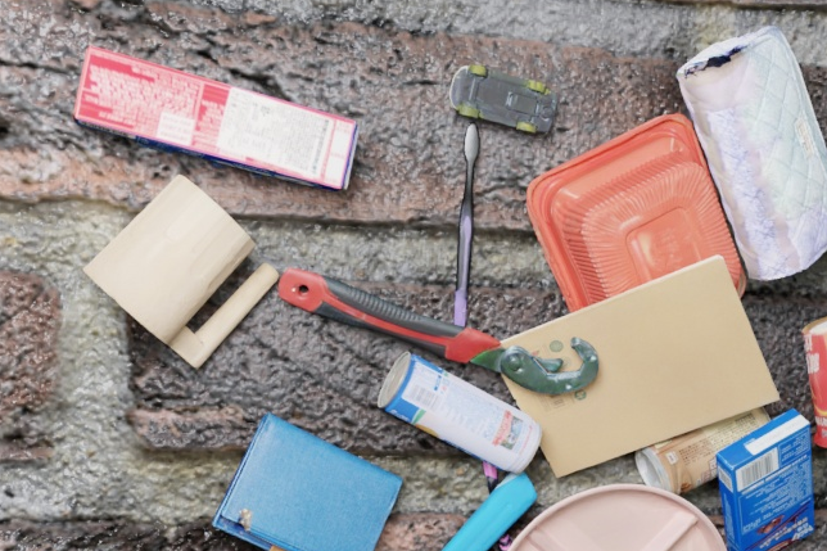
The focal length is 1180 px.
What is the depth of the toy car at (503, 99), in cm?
97.2
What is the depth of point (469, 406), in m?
0.971
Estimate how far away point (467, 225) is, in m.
0.991
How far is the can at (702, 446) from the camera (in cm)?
106.7
